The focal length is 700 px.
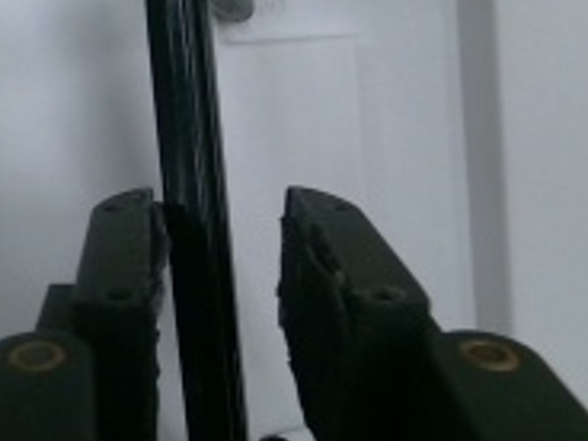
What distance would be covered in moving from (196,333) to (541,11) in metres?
0.127

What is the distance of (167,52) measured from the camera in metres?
0.086

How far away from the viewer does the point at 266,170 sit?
0.156 m

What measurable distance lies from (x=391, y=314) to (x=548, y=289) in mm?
118

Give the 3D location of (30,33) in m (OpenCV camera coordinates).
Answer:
(-0.052, -0.037, 0.129)

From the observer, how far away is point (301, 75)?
0.160 m

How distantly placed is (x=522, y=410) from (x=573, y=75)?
0.438ft

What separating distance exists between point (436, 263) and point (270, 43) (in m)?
0.068

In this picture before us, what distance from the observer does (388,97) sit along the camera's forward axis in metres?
0.170

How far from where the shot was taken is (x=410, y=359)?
0.079m

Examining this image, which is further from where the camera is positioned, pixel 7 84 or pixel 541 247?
pixel 541 247

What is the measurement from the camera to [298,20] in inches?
6.26

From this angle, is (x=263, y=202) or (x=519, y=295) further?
(x=519, y=295)

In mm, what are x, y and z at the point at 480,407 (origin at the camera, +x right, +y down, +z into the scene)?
(16, 17, 67)

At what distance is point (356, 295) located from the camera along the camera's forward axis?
0.078m

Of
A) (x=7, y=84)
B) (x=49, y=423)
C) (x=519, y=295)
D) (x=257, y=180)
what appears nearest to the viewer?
(x=49, y=423)

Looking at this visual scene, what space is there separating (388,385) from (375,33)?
4.22 inches

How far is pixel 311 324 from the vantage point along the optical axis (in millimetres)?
90

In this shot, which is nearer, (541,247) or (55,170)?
(55,170)

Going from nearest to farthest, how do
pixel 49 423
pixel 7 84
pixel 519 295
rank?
pixel 49 423 → pixel 7 84 → pixel 519 295

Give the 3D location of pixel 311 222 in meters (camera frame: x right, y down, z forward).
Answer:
(0.002, 0.000, 0.096)

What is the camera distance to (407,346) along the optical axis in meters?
0.078

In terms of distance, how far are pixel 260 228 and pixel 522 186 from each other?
6.6 centimetres
